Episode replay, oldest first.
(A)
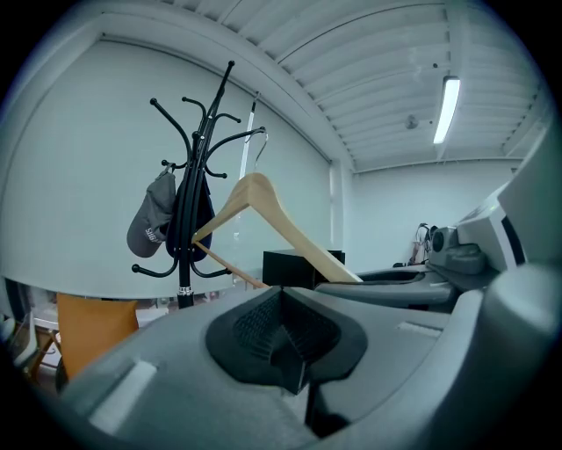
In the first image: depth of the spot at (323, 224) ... 2.00 m.
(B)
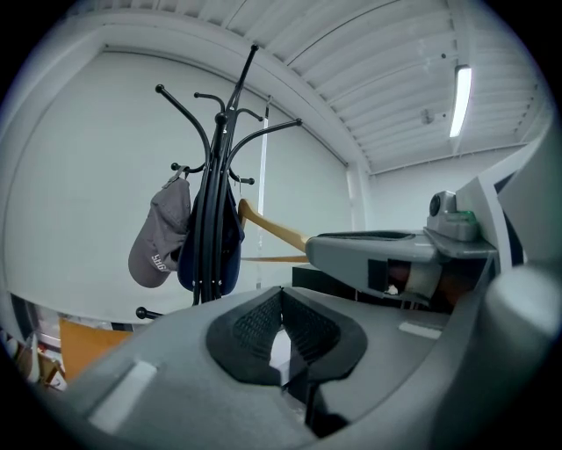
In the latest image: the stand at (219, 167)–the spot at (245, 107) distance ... 1.06 m.
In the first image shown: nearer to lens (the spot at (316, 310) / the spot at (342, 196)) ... The spot at (316, 310).
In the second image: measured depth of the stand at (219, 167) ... 0.27 m.
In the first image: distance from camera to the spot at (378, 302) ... 0.06 m.
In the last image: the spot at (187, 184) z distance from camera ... 0.26 m.
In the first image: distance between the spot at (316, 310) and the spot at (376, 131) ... 2.90 m.
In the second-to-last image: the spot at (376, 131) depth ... 1.75 m.
